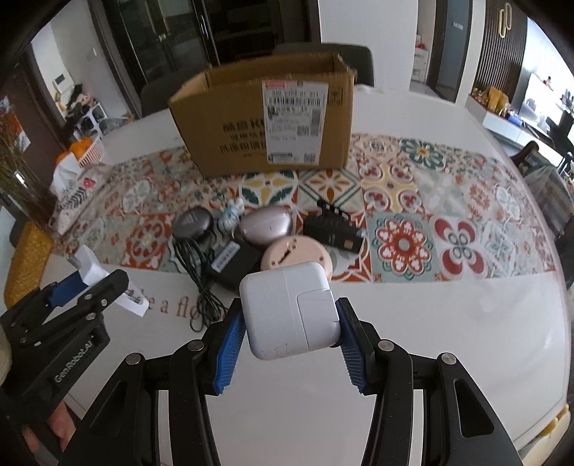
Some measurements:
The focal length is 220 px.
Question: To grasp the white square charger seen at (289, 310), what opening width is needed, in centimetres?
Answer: The span of the white square charger seen at (289, 310) from edge to edge is 4.3 centimetres.

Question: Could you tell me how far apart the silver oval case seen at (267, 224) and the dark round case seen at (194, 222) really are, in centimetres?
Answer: Going straight from the silver oval case seen at (267, 224) to the dark round case seen at (194, 222) covers 10.1 centimetres.

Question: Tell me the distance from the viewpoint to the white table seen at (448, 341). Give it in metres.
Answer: The white table seen at (448, 341) sits 0.188 metres from the camera.

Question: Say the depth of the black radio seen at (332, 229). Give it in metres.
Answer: Seen from the camera, the black radio seen at (332, 229) lies at a depth of 0.242 metres.

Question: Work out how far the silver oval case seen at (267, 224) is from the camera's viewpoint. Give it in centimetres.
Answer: The camera is separated from the silver oval case seen at (267, 224) by 25.0 centimetres.

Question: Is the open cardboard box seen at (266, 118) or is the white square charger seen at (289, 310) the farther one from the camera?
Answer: When the open cardboard box seen at (266, 118) and the white square charger seen at (289, 310) are compared by camera distance, the farther is the open cardboard box.

